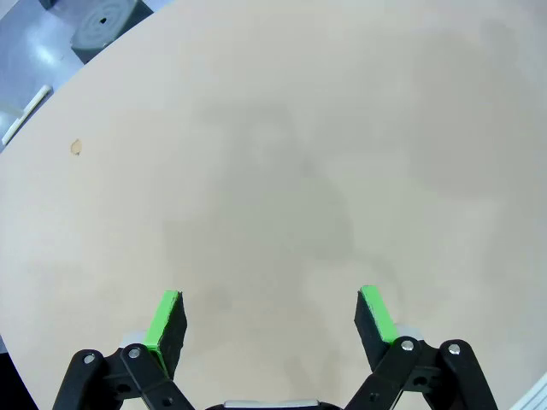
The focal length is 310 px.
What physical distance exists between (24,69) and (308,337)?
216.0cm

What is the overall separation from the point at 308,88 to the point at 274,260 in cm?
15.4

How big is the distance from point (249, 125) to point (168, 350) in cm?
20.4

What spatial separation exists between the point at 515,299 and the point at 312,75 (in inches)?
11.32

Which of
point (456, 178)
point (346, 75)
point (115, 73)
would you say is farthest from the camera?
point (115, 73)

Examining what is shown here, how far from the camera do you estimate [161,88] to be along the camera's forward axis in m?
0.28

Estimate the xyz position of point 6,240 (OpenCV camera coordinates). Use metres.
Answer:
(-0.330, 0.037, 0.283)

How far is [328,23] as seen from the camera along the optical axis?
0.27 m

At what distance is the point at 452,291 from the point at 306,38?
27.0cm

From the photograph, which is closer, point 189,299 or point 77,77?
point 189,299

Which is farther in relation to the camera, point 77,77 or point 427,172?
point 77,77

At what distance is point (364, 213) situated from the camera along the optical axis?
0.25m

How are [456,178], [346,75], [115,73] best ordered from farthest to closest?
[115,73], [346,75], [456,178]

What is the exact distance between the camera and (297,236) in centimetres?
25.0

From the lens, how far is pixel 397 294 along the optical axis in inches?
9.28

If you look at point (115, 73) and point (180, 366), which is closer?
point (180, 366)

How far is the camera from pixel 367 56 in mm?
262

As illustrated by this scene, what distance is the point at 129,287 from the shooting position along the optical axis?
10.20 inches

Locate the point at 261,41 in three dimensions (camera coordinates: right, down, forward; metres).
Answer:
(-0.010, -0.166, 0.274)

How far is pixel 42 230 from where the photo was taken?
0.28 meters

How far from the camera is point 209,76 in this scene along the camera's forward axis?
27.5 cm

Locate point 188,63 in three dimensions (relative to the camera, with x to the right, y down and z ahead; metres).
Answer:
(-0.084, -0.147, 0.280)
